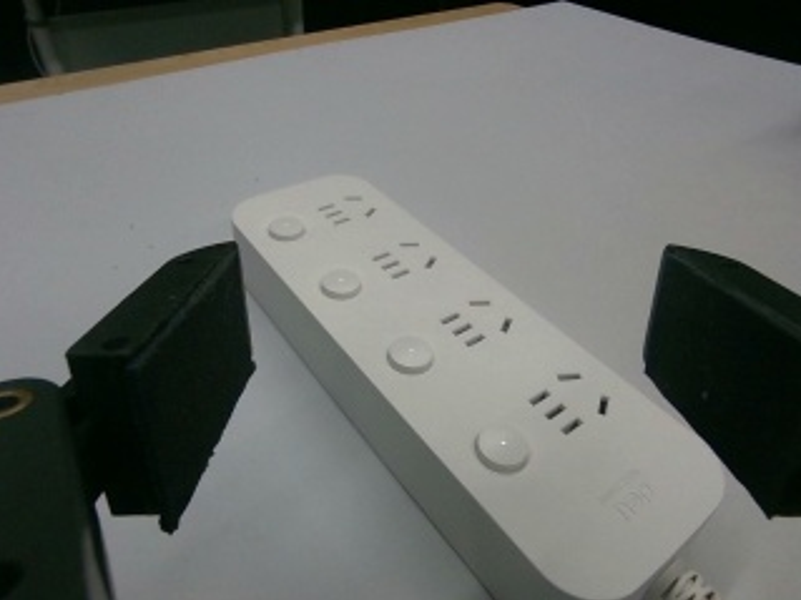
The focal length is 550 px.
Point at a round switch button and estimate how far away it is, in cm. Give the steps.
Position in the image: (503, 450)
Endpoints: (478, 450), (528, 450)
Apparent span = 528 - 478 = 50 px
Physical span ≈ 1.4 cm
Depth = focal length * physical span / apparent span = 550 * 1.4 / 50 = 15.4 cm
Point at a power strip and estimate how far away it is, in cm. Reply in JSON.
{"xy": [563, 483], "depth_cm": 14.5}
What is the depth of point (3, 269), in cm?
24.6
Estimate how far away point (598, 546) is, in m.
0.133
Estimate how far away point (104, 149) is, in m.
0.341
